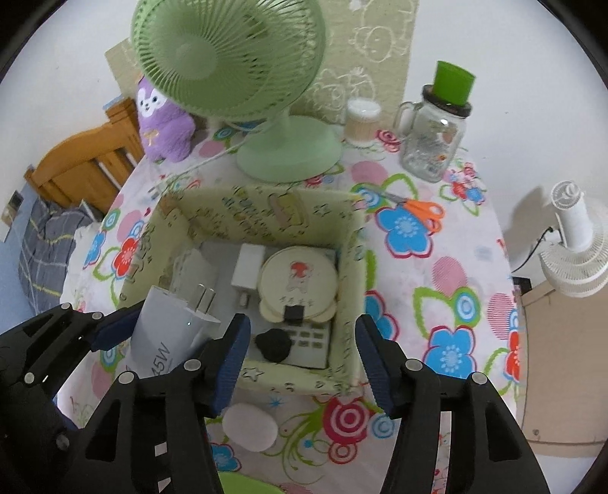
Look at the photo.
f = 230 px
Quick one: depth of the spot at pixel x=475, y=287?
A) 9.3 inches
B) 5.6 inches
A)
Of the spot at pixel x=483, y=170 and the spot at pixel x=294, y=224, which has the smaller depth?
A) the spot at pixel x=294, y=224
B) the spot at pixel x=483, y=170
A)
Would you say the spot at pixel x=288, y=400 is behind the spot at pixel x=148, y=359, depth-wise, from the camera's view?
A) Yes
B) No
A)
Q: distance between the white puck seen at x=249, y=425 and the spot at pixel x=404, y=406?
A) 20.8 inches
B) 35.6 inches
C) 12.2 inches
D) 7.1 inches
D)
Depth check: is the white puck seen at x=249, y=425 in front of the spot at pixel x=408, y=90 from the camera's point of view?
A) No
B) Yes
B)
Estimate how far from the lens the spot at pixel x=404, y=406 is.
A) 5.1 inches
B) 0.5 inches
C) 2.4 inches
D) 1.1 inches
C)
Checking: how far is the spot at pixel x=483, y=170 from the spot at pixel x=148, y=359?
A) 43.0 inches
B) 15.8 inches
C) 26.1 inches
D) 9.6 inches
C)
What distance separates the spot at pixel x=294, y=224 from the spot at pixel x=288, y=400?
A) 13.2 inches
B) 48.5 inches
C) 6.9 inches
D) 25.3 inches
C)
